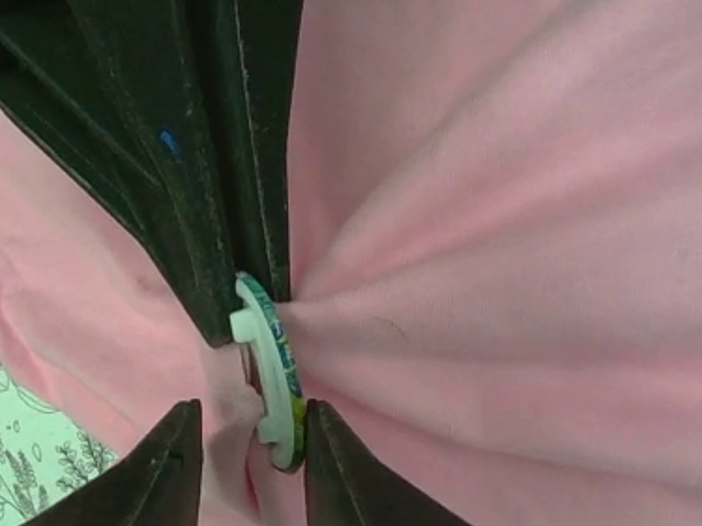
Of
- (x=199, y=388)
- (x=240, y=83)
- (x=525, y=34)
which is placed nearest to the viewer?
(x=240, y=83)

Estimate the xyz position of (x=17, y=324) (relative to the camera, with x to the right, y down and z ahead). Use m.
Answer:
(-0.124, 0.023, 0.261)

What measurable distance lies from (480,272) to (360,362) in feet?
0.11

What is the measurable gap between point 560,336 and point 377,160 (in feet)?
0.27

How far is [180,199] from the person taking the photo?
0.13 meters

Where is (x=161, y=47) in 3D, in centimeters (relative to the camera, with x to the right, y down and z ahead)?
(-3.0, -3.5, 11.8)

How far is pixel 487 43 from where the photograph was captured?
8.47 inches

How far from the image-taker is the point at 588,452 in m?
0.18

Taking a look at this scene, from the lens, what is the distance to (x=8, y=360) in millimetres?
260

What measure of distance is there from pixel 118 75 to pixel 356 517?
0.08m

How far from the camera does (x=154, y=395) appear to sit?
0.24 metres

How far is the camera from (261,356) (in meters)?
0.15

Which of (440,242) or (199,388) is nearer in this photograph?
(440,242)

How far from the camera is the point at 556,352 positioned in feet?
0.56

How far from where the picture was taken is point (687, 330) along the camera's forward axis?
17.1cm

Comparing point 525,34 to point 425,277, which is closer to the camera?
point 425,277

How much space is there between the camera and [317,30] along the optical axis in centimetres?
22.9

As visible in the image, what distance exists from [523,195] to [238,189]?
0.212ft

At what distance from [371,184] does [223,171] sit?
83 mm

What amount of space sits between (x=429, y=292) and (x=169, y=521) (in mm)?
87

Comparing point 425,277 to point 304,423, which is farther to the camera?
point 425,277

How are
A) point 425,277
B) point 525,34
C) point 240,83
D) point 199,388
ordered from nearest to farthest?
point 240,83, point 425,277, point 525,34, point 199,388

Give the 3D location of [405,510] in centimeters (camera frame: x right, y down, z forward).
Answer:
(0.7, 3.0, 8.9)
